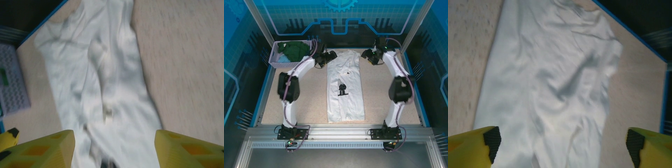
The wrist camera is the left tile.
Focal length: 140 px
- What lateral correction lines the TCP up with the white cloth at pixel x=101, y=77? In cm, please.
- left 2.7 centimetres
- What distance along the pointing axis separates the jaws from the white cloth at pixel x=101, y=77? In cm, please.
- 20.8 centimetres
